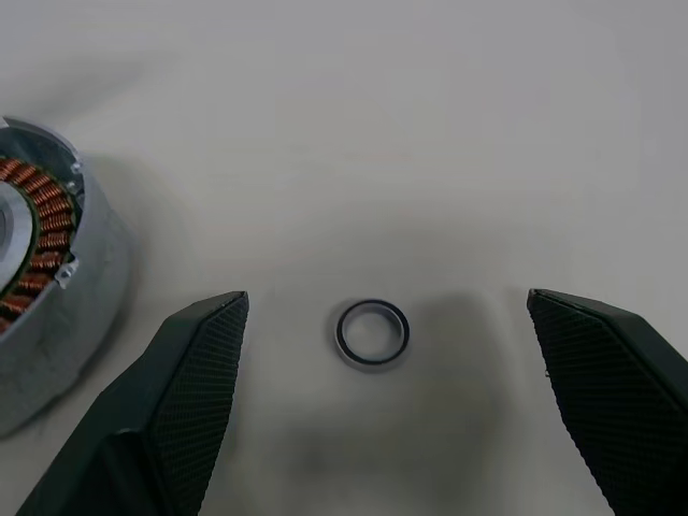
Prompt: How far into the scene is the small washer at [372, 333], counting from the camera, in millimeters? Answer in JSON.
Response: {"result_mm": 107}

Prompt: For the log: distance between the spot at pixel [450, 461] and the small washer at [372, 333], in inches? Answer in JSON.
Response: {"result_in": 1.3}

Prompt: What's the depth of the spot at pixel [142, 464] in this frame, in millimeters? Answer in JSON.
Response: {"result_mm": 55}

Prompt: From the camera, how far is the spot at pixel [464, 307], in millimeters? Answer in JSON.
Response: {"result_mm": 110}

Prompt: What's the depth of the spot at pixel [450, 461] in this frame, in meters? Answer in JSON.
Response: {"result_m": 0.090}

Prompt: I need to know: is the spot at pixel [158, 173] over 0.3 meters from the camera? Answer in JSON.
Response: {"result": false}

